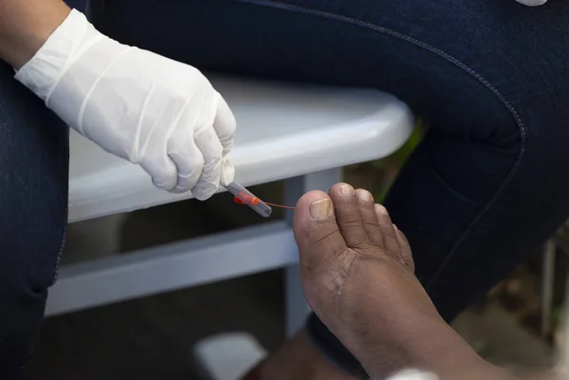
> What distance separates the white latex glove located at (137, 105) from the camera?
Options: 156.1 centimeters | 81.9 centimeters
81.9 centimeters
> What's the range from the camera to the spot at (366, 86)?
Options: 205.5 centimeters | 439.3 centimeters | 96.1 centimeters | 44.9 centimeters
96.1 centimeters
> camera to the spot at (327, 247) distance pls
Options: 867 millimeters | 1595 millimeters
867 millimeters
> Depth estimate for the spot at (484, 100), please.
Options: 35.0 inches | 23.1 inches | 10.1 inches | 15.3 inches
35.0 inches
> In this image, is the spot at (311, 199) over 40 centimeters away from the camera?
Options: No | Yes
Yes
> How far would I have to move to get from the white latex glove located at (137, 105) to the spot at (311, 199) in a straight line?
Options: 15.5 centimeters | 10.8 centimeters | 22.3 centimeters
15.5 centimeters
